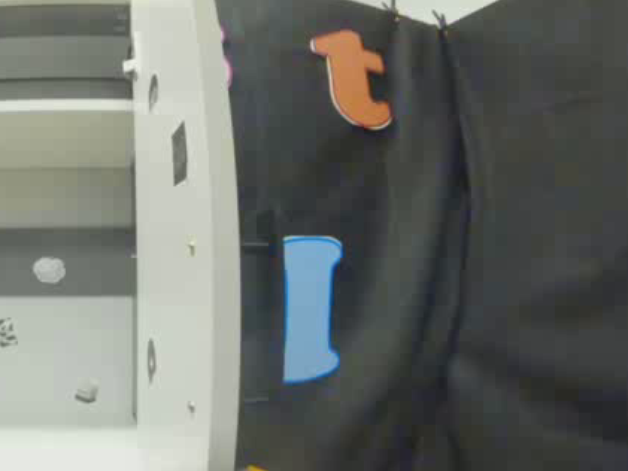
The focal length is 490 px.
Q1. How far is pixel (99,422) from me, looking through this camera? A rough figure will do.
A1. 66 centimetres

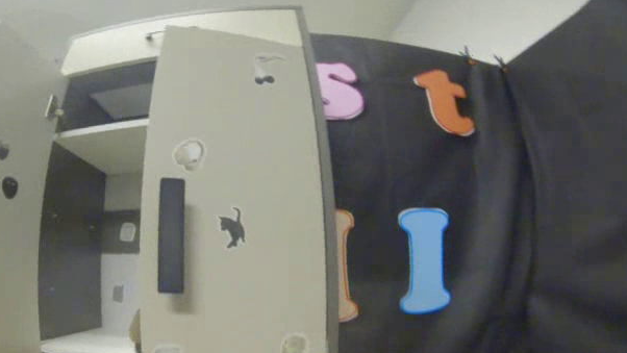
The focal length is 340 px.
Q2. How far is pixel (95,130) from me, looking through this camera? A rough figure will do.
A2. 55 centimetres

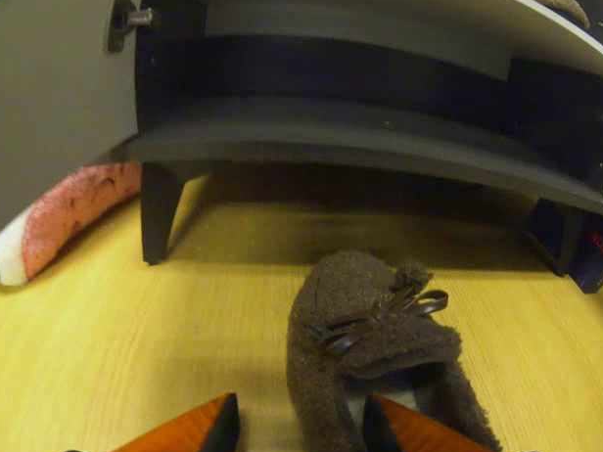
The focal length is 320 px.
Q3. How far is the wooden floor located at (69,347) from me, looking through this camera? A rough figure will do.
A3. 17 centimetres

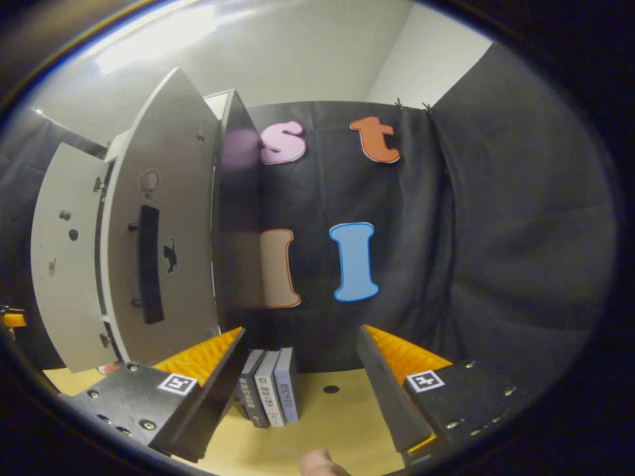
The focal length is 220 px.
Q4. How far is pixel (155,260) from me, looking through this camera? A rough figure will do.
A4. 23 centimetres

